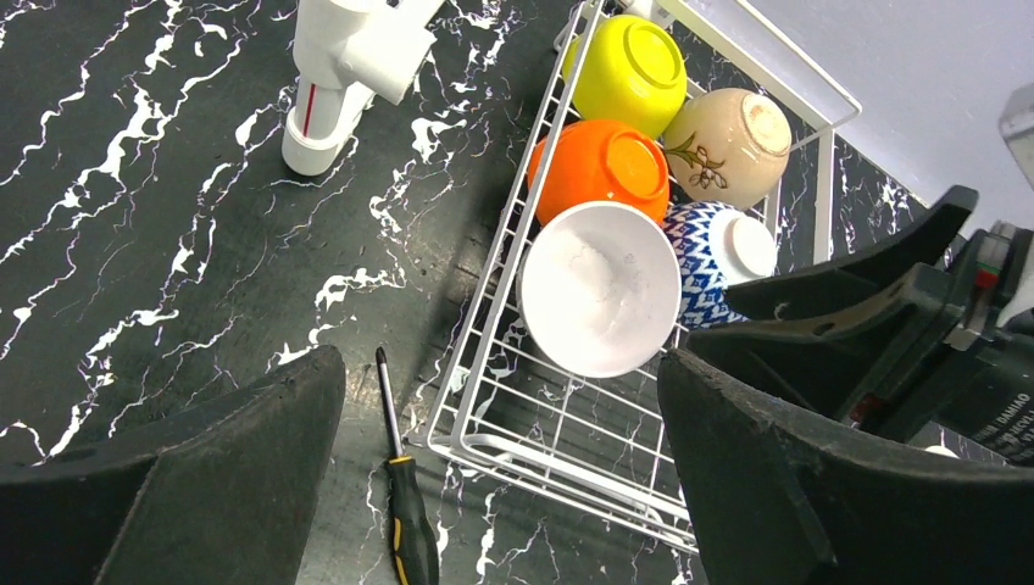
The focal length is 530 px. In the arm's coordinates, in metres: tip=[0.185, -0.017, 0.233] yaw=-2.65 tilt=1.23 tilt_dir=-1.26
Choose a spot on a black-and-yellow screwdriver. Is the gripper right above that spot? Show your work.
Black-and-yellow screwdriver: at (415, 545)
Spot straight below the gripper: (350, 419)
Gap right in the picture ≈ 0.041 m
Gap up in the picture ≈ -0.074 m
Picture right, in the arm's axes = (cos(yaw), sin(yaw)) = (cos(-2.65), sin(-2.65)) = (-0.882, -0.472)
Picture up, in the arm's axes = (-sin(yaw), cos(yaw)) = (0.472, -0.882)
Move = gap right · picture right + gap up · picture up = 0.041 · (-0.882, -0.472) + (-0.074) · (0.472, -0.882) = (-0.071, 0.046) m
New position = tip + move = (0.185, -0.017) + (-0.071, 0.046) = (0.114, 0.029) m
Length of the move = √((-0.071)² + 0.046²) = 0.085 m
Lined up (within 0.02 m)? 0.085 ≥ 0.02, so no
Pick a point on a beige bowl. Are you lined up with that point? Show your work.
Beige bowl: at (727, 134)
Spot straight below the gripper: (350, 419)
Gap right in the picture ≈ 0.264 m
Gap up in the picture ≈ 0.230 m
Picture right, in the arm's axes = (cos(yaw), sin(yaw)) = (cos(-2.65), sin(-2.65)) = (-0.882, -0.472)
Picture up, in the arm's axes = (-sin(yaw), cos(yaw)) = (0.472, -0.882)
Move = gap right · picture right + gap up · picture up = 0.264 · (-0.882, -0.472) + 0.230 · (0.472, -0.882) = (-0.124, -0.327) m
New position = tip + move = (0.185, -0.017) + (-0.124, -0.327) = (0.061, -0.344) m
Length of the move = √((-0.124)² + (-0.327)²) = 0.350 m
Lined up (within 0.02 m)? 0.350 ≥ 0.02, so no
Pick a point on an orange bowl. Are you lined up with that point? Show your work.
Orange bowl: at (609, 167)
Spot straight below the gripper: (350, 419)
Gap right in the picture ≈ 0.138 m
Gap up in the picture ≈ 0.163 m
Picture right, in the arm's axes = (cos(yaw), sin(yaw)) = (cos(-2.65), sin(-2.65)) = (-0.882, -0.472)
Picture up, in the arm's axes = (-sin(yaw), cos(yaw)) = (0.472, -0.882)
Move = gap right · picture right + gap up · picture up = 0.138 · (-0.882, -0.472) + 0.163 · (0.472, -0.882) = (-0.045, -0.209) m
New position = tip + move = (0.185, -0.017) + (-0.045, -0.209) = (0.140, -0.226) m
Length of the move = √((-0.045)² + (-0.209)²) = 0.214 m
Lined up (within 0.02 m)? 0.214 ≥ 0.02, so no
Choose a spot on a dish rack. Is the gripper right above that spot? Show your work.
Dish rack: at (554, 432)
Spot straight below the gripper: (350, 419)
Gap right in the picture ≈ 0.152 m
Gap up in the picture ≈ -0.004 m
Picture right, in the arm's axes = (cos(yaw), sin(yaw)) = (cos(-2.65), sin(-2.65)) = (-0.882, -0.472)
Picture up, in the arm's axes = (-sin(yaw), cos(yaw)) = (0.472, -0.882)
Move = gap right · picture right + gap up · picture up = 0.152 · (-0.882, -0.472) + (-0.004) · (0.472, -0.882) = (-0.136, -0.068) m
New position = tip + move = (0.185, -0.017) + (-0.136, -0.068) = (0.049, -0.085) m
Length of the move = √((-0.136)² + (-0.068)²) = 0.152 m
Lined up (within 0.02 m)? 0.152 ≥ 0.02, so no
